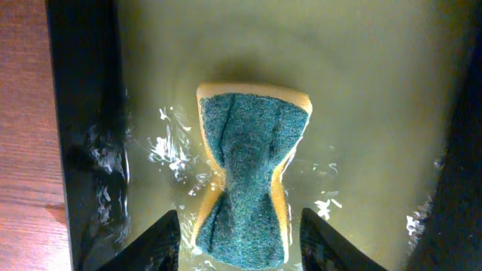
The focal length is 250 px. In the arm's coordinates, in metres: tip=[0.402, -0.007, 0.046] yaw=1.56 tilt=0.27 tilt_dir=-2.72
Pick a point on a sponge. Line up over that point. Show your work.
Sponge: pixel (253, 115)
Spot straight below the gripper: (245, 194)
Offset right in the picture: about 0.004 m
Offset up in the picture: about 0.039 m
Picture right, in the arm's axes = (cos(yaw), sin(yaw)) = (cos(1.56), sin(1.56)) = (0.011, 1.000)
Picture up, in the arm's axes = (-sin(yaw), cos(yaw)) = (-1.000, 0.011)
Move = offset right * picture right + offset up * picture up = 0.004 * (0.011, 1.000) + 0.039 * (-1.000, 0.011) = (-0.039, 0.004) m
Goal = tip + move = (0.402, -0.007) + (-0.039, 0.004) = (0.363, -0.003) m
Distance to move = sqrt((-0.039)^2 + 0.004^2) = 0.039 m
Lined up before the move (within 0.02 m)? 0.039 >= 0.02, so no
